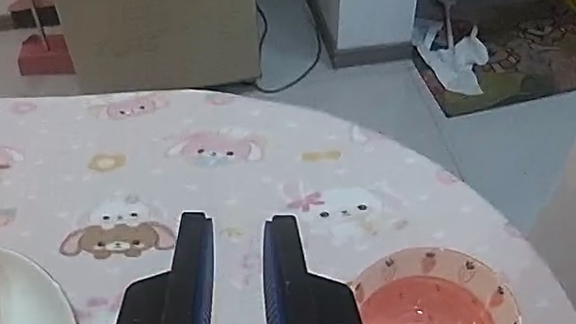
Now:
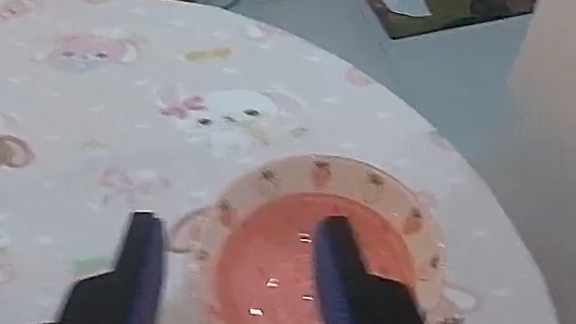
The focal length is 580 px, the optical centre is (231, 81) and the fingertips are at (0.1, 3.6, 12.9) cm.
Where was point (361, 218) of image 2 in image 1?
[455, 294]
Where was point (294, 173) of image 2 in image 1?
[408, 262]
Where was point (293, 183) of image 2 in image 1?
[406, 269]
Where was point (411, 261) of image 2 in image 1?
out of view
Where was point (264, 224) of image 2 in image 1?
[383, 302]
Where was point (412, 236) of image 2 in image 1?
[496, 309]
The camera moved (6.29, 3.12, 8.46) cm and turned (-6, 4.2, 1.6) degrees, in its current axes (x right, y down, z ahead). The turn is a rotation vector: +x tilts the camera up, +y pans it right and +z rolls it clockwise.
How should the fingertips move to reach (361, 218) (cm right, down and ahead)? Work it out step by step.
In image 1: (455, 294)
Lens distortion: too large to triangulate
Depth by eye ~ 30.7 cm
Right of the camera ~ 7.2 cm
Down from the camera ~ 7.5 cm
From the fingertips = (right, down, depth) - fingertips = (7.2, 7.5, 30.7) - (0.1, 3.6, 12.9) = (7.1, 3.9, 17.8) cm
Would closing now pinch that exact spot? no
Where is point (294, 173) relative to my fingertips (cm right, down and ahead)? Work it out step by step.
In image 1: (408, 262)
Lens distortion: too large to triangulate
Depth by eye ~ 30.3 cm
Right of the camera = (x - centre x) * depth / focal length = (294 - 231) * 30.3 / 580 = 3.3 cm
Down from the camera = (y - centre y) * depth / focal length = (173 - 81) * 30.3 / 580 = 4.8 cm
From the fingertips = (right, down, depth) - fingertips = (3.3, 4.8, 30.3) - (0.1, 3.6, 12.9) = (3.2, 1.2, 17.4) cm
Would closing now pinch that exact spot? no
